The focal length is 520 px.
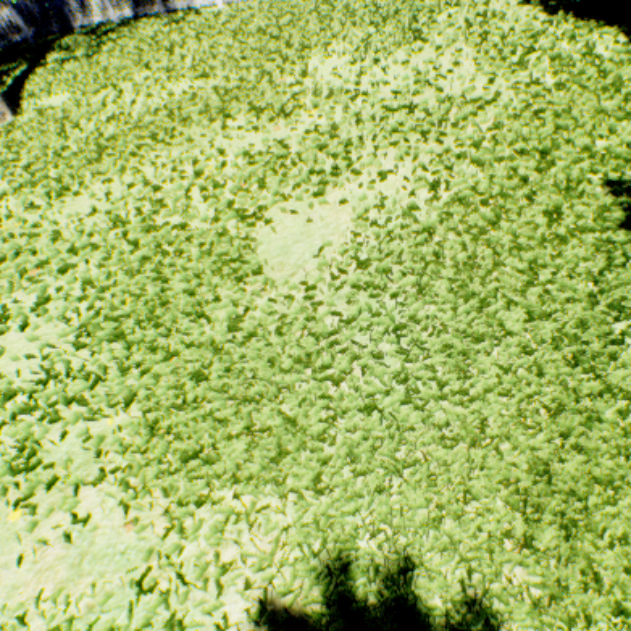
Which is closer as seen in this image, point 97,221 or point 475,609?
point 475,609

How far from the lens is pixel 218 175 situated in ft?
22.8

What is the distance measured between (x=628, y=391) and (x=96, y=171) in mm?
7552

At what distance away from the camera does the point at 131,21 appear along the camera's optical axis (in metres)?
19.7

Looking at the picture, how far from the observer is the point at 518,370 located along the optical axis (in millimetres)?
3608

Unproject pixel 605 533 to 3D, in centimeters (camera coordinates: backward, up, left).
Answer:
(-269, -125, -166)

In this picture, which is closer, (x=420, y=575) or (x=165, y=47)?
(x=420, y=575)

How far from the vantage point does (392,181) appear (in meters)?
5.81

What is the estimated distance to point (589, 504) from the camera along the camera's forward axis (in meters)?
2.78

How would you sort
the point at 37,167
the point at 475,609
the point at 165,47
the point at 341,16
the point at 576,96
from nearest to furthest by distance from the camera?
the point at 475,609
the point at 576,96
the point at 37,167
the point at 341,16
the point at 165,47

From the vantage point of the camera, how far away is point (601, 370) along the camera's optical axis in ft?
11.2

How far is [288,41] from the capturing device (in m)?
10.9

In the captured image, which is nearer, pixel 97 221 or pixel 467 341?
pixel 467 341

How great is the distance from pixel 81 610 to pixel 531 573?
261 centimetres

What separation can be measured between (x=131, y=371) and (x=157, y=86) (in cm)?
853

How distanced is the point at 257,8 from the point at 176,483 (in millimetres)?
14605

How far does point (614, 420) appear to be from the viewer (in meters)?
3.12

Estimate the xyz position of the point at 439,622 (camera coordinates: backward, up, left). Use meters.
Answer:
(-2.61, -1.64, -0.67)

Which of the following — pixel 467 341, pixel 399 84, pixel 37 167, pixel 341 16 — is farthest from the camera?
pixel 341 16

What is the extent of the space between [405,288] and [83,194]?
5.22m

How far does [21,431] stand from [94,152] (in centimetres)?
565

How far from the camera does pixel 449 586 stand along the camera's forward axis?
8.78 feet

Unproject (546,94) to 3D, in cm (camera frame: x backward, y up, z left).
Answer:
(-649, 285, -300)
